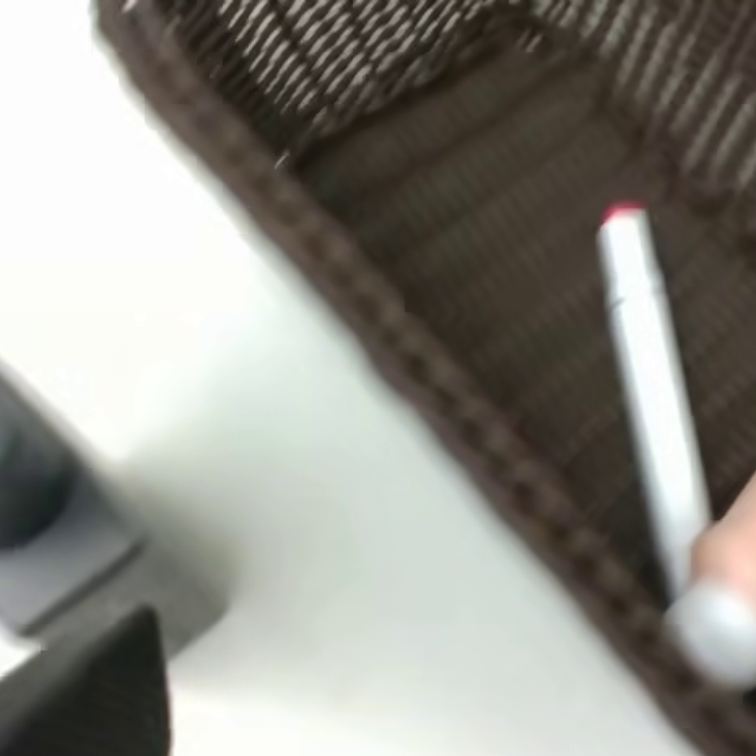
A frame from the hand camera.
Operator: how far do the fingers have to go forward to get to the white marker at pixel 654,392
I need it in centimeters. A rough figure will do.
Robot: 21
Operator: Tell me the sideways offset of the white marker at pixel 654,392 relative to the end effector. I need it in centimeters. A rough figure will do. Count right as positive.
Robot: 5
